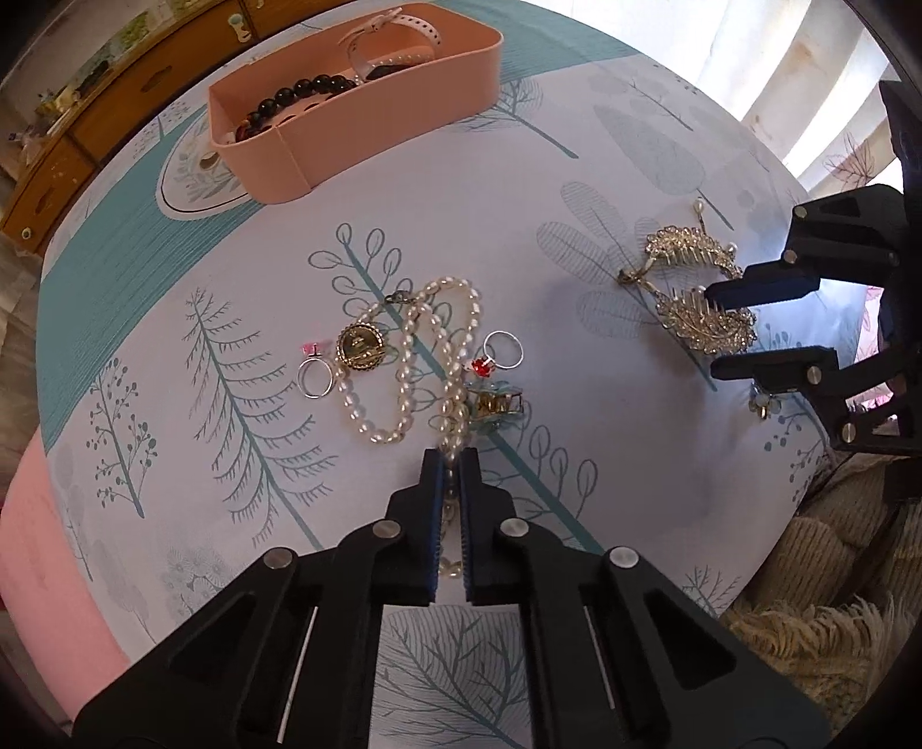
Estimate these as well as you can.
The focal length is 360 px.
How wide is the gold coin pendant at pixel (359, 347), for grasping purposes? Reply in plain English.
The gold coin pendant at pixel (359, 347): about 0.8 inches.
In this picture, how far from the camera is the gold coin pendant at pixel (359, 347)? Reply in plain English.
5.5 inches, roughly.
